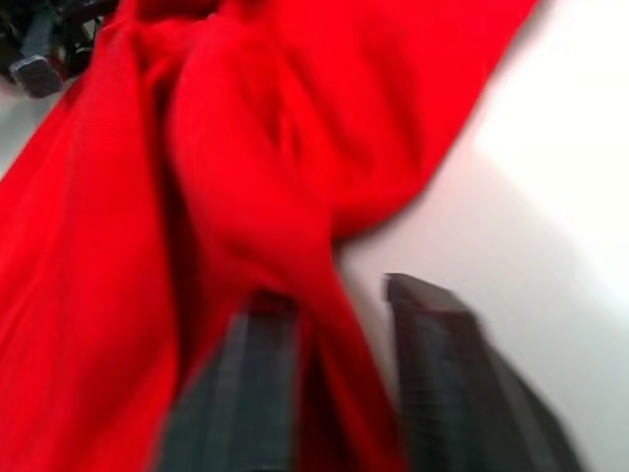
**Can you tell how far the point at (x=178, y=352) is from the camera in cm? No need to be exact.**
10 centimeters

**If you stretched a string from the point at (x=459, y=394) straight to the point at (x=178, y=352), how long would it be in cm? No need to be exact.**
6 centimeters

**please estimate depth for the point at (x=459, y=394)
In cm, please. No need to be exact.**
7 centimeters

